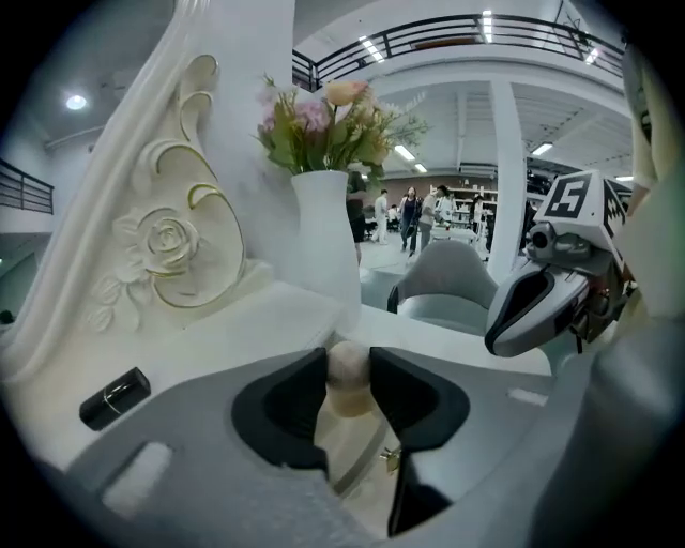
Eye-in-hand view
How far is the point at x=317, y=133 from where the picture was taken? approx. 5.9 in
What's the distance to the point at x=303, y=163 from the camera position? approx. 6.8 in
what is distance of the point at x=410, y=367 to the camera approx. 2.7 in
Range to the point at x=243, y=328? approx. 5.7 in
I want to know how far the point at x=303, y=163 is from the point at x=222, y=202. approx. 4.2 in
How far away from the viewer does the point at x=222, y=202 sit? approx. 5.9 in
I'd like the distance from the camera to the point at x=348, y=155. approx. 7.3 in
What is the depth value of the point at x=448, y=271? approx. 27.5 in
